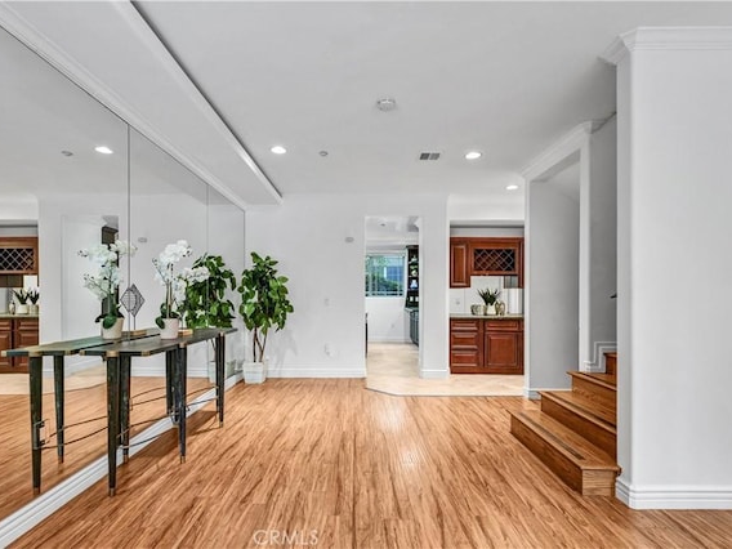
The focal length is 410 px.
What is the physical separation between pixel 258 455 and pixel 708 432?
2983 mm

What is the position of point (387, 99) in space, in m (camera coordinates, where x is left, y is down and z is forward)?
(-0.16, -1.32, 3.07)

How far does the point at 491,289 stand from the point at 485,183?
2.49m

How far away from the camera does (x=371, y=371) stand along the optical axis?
6.62 m

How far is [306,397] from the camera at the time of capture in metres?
4.92

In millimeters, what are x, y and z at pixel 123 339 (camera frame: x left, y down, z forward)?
(1755, 470, 2892)

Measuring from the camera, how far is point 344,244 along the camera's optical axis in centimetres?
609

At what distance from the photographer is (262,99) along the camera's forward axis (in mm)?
3051

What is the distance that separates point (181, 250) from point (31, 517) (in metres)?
1.96

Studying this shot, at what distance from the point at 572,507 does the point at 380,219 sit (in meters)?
5.19

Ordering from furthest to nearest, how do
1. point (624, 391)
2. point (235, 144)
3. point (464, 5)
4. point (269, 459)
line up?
1. point (235, 144)
2. point (269, 459)
3. point (624, 391)
4. point (464, 5)

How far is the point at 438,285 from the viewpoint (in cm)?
606

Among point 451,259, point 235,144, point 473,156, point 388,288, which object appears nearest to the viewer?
point 235,144

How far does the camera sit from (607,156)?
3643 millimetres

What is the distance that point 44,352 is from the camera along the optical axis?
222cm

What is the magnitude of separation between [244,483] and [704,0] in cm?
384

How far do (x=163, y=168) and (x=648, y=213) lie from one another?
3.79m

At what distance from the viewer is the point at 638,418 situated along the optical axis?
7.95 ft

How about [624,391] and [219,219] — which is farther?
[219,219]

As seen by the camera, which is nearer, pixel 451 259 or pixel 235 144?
pixel 235 144

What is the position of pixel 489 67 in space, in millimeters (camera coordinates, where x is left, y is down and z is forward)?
(-803, -1352, 2673)

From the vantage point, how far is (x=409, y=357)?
26.1ft
